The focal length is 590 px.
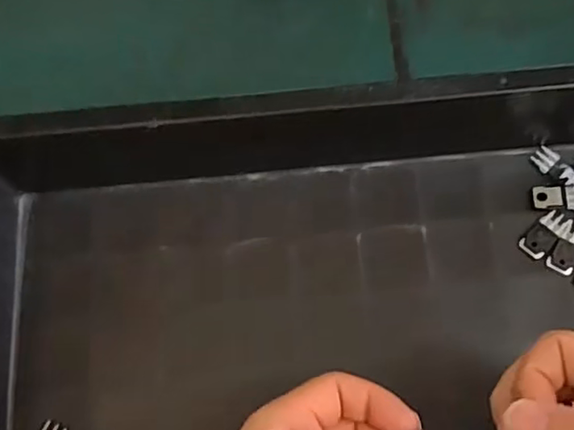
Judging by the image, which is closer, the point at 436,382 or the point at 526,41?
the point at 436,382

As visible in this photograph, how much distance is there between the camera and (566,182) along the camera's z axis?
1.196ft

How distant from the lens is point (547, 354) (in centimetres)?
25.1

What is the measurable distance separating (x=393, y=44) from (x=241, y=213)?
16.6 centimetres

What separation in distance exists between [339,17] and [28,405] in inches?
13.15

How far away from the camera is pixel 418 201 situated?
1.231ft

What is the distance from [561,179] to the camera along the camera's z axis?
366 mm

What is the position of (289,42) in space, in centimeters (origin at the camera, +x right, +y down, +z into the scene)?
(0.3, -12.8, 44.9)

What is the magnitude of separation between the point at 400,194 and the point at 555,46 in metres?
0.160

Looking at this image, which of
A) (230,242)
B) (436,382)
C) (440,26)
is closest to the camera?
(436,382)

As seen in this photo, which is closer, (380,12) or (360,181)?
(360,181)

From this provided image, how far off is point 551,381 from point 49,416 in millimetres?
274

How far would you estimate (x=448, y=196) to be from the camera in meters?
0.375

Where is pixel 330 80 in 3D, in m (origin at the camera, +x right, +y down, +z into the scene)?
(0.032, -0.098, 0.435)

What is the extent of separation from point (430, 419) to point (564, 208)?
15.7 cm

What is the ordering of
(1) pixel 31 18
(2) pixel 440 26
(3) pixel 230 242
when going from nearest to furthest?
(3) pixel 230 242 < (2) pixel 440 26 < (1) pixel 31 18

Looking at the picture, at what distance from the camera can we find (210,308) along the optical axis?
37.1cm

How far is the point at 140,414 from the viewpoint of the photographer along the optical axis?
34.9cm

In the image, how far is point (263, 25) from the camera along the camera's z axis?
45.5cm

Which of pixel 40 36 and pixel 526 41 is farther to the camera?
pixel 40 36

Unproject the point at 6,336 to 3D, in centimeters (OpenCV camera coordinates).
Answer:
(-16.6, 7.2, 36.1)

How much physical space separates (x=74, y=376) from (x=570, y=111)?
35.6cm

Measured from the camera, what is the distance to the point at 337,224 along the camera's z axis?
37.7cm
